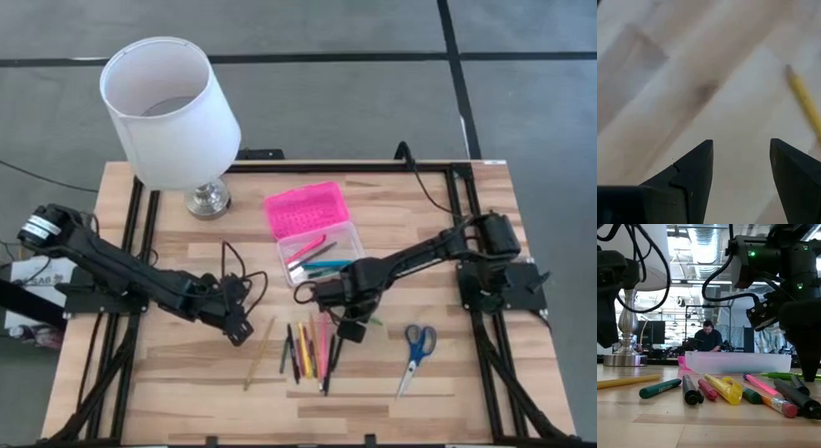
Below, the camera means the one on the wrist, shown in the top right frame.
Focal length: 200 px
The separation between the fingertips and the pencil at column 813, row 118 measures 0.08 m.
